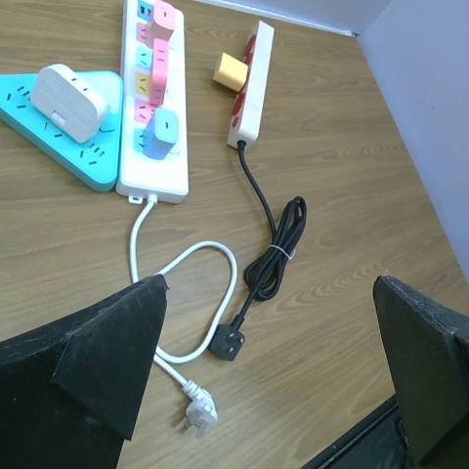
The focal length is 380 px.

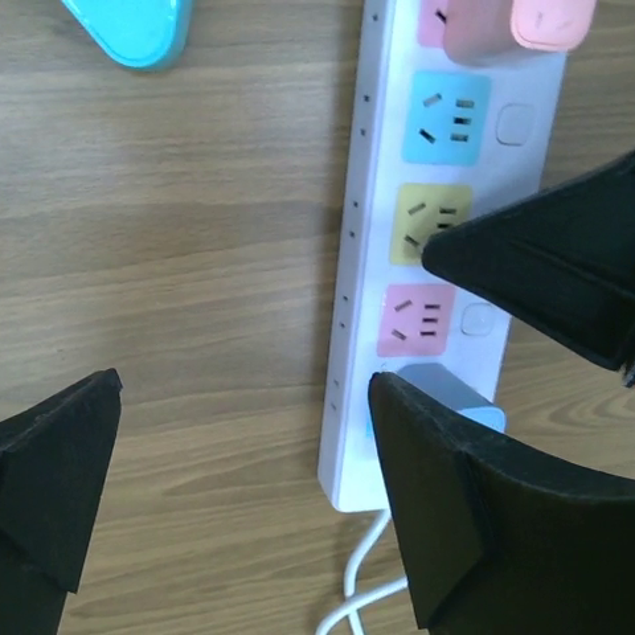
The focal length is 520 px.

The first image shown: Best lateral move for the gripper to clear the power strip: right.
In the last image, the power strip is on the right.
